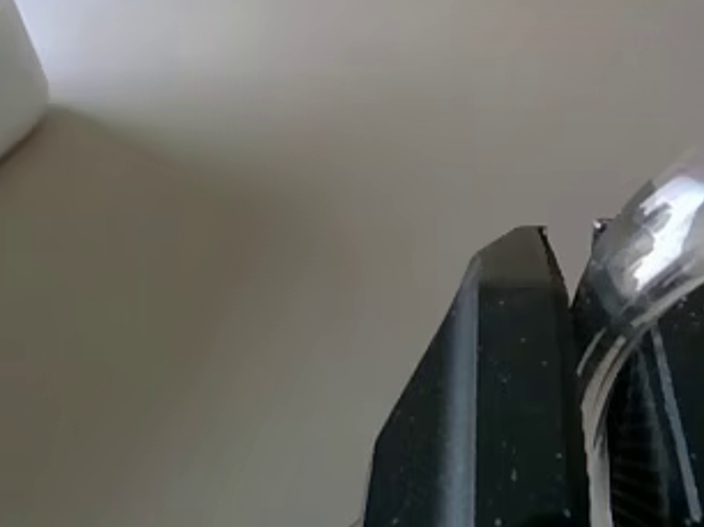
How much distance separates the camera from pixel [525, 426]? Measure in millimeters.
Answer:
About 64 mm.
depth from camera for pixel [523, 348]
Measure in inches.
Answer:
About 2.8 in.
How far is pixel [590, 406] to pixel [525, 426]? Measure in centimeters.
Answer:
About 1.4 cm.
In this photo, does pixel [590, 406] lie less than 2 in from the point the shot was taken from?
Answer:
Nope.
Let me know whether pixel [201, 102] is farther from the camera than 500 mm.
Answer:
Nope.
